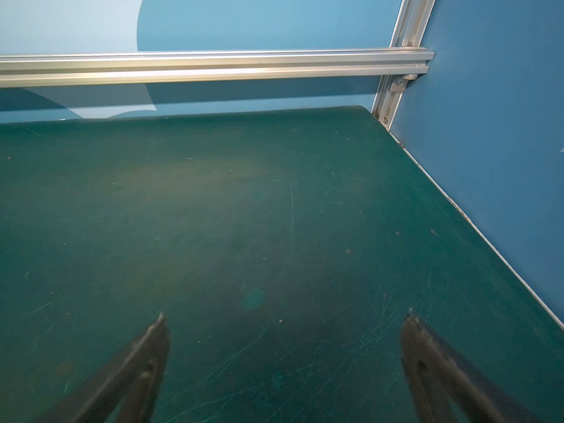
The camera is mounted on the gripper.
point (139, 233) depth estimate: 23.8 centimetres.
estimated depth of point (531, 98): 24.8 centimetres.
point (538, 332) compared to point (273, 129), nearer: Point (538, 332).
